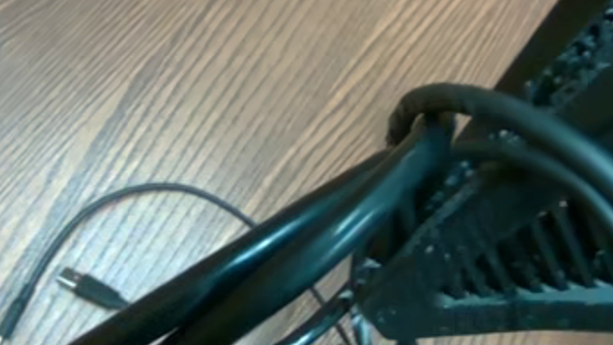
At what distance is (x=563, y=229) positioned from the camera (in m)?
0.107

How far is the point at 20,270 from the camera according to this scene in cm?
36.3

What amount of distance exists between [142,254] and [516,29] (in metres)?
0.377

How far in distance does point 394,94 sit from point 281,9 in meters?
0.113

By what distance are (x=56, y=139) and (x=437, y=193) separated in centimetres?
34.3

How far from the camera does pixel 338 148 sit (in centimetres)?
44.7

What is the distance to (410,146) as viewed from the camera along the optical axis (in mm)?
104

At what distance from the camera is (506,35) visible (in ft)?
1.723

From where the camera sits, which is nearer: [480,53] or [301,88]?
[301,88]

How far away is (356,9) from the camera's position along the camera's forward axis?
0.493 m

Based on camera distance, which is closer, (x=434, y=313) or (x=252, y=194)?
(x=434, y=313)

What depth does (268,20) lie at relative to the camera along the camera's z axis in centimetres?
46.8

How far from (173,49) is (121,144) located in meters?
0.085

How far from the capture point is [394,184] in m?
0.101

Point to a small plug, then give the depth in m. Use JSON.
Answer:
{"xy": [90, 286], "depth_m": 0.366}

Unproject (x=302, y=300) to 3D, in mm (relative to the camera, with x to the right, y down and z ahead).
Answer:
(-3, 90, 403)

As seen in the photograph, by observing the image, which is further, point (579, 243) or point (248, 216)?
point (248, 216)

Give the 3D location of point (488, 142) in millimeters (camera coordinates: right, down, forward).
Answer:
(32, -5, 104)
